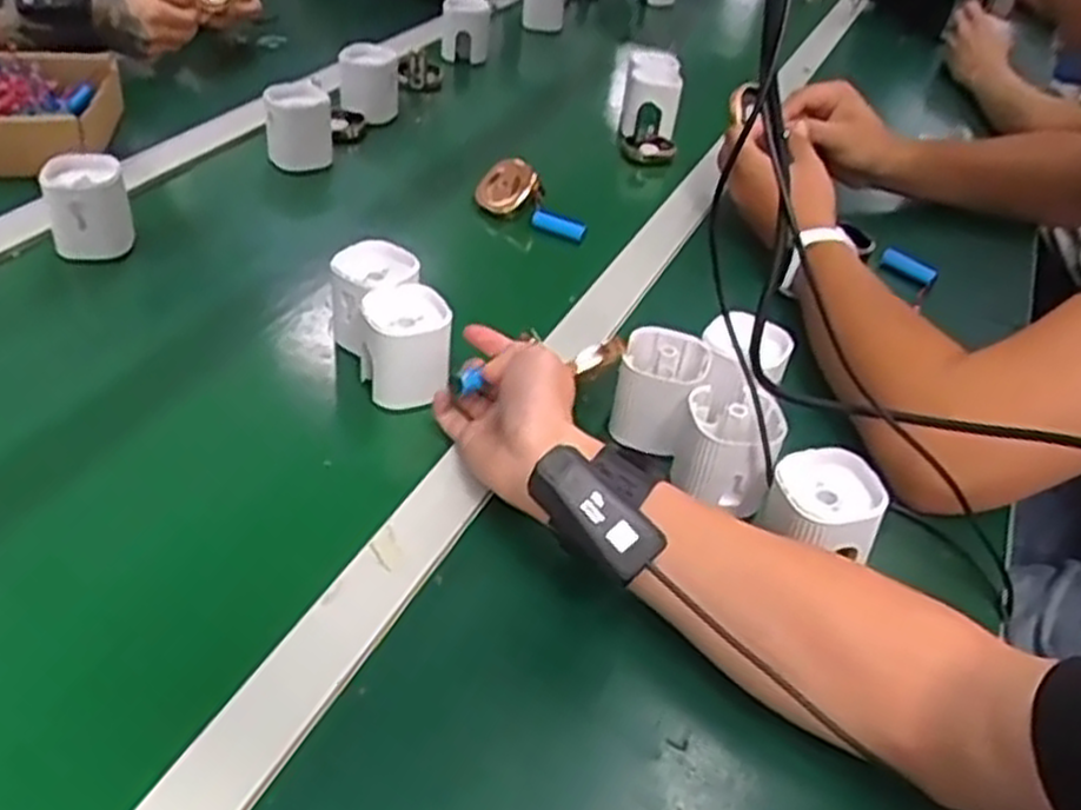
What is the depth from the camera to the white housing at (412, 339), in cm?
62.5
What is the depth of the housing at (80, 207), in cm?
73.5
